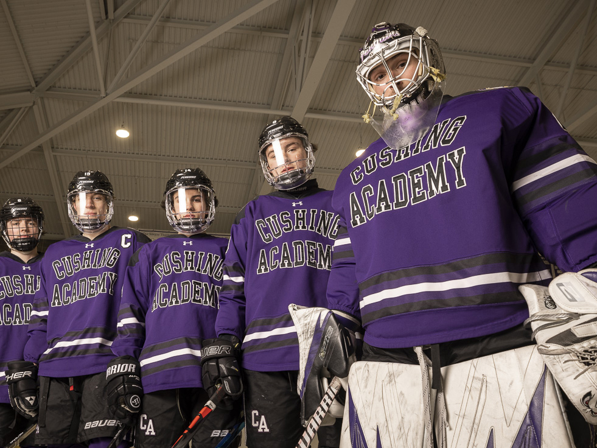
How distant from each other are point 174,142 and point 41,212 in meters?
5.54

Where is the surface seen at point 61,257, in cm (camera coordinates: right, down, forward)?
(-128, 18, 294)

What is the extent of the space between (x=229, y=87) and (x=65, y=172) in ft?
11.4

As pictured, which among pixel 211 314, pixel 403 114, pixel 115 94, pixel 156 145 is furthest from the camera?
pixel 156 145

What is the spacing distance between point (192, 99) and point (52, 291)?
219 inches

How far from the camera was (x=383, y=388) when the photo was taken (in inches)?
51.0

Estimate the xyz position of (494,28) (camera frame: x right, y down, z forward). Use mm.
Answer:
(2404, -2433, 7554)

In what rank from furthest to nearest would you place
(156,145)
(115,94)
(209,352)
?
1. (156,145)
2. (115,94)
3. (209,352)

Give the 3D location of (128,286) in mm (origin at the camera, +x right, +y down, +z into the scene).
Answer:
(-828, 304, 2690)

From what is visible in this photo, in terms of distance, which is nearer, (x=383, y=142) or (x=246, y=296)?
(x=383, y=142)

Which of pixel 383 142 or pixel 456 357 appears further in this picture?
pixel 383 142

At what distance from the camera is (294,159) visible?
246cm

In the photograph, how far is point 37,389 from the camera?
2.76 meters

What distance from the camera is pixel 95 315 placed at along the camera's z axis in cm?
270

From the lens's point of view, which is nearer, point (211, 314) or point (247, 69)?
point (211, 314)

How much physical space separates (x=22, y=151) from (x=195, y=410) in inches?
272

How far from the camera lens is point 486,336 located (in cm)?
121

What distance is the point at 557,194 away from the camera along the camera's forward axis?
125 centimetres

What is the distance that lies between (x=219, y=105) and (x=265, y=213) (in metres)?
5.95

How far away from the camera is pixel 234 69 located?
7.70 meters

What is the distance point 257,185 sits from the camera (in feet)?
32.3

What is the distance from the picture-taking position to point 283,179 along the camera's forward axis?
2451 millimetres

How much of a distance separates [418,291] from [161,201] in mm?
9437
